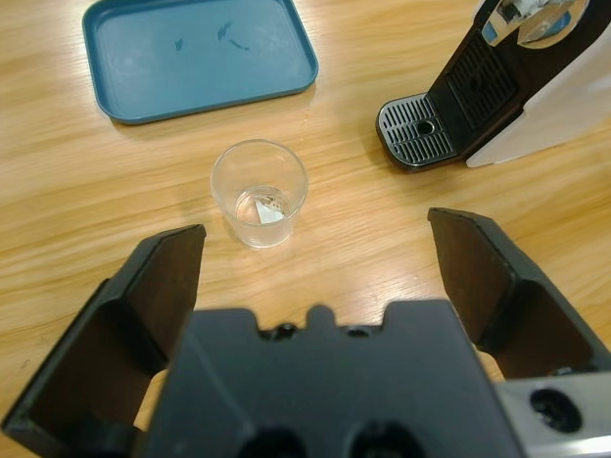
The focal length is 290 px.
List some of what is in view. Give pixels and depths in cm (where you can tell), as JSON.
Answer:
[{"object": "wooden table", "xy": [364, 248], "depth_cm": 30.4}, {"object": "clear glass tumbler", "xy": [258, 193]}]

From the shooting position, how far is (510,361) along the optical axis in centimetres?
7.6

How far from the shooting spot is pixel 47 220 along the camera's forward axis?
0.274 meters

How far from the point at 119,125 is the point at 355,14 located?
32.5 cm

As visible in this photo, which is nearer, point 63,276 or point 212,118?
point 63,276

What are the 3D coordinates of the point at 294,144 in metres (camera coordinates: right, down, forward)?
(-0.012, -0.094, 0.330)

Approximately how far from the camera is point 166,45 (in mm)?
344

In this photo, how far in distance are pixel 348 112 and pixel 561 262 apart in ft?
1.003

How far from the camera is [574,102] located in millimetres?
249

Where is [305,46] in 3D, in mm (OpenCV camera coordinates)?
(1, -219, 363)

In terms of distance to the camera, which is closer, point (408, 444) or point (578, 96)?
point (408, 444)

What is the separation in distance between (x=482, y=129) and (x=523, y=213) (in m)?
0.131

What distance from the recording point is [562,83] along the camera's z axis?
21.2 cm

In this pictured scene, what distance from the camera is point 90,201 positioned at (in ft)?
0.931

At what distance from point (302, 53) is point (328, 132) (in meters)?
0.109

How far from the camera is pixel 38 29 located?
0.332 m

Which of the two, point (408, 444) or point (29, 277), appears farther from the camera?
point (29, 277)

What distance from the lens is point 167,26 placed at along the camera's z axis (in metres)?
0.351
